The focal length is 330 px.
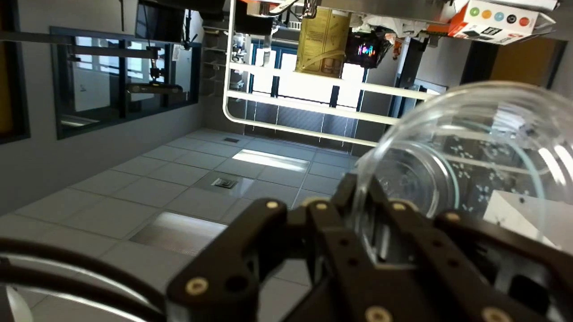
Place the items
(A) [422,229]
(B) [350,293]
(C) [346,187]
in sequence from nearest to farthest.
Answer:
1. (B) [350,293]
2. (A) [422,229]
3. (C) [346,187]

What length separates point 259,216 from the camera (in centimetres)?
12.0

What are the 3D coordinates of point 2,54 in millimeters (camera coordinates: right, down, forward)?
(-2794, -1041, 3205)

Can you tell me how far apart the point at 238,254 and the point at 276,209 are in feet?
0.09

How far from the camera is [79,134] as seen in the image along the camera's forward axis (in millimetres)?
4131

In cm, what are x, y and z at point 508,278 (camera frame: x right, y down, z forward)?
(6.9, 3.7, 10.3)

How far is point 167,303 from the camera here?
8.4 centimetres

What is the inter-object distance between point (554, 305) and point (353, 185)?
0.08 metres

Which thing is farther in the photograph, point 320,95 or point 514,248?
point 320,95

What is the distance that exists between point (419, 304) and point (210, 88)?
7.22m

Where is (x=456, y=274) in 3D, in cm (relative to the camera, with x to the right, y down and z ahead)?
(4.4, 3.0, 8.6)

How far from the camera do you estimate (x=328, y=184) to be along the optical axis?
564.5 centimetres

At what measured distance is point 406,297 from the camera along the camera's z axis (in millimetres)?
86

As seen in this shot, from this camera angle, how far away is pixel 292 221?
120mm

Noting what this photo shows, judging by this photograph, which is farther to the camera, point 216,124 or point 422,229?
point 216,124

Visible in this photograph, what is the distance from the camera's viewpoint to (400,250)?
108 millimetres

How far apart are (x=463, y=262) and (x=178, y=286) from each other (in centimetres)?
7.8

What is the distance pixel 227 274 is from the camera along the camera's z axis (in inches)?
3.64

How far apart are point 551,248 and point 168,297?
0.378ft

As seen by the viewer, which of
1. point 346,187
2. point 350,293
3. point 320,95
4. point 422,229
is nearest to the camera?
point 350,293

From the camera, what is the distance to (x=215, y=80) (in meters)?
6.88

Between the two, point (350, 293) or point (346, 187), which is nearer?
point (350, 293)

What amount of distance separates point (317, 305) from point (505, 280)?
63mm
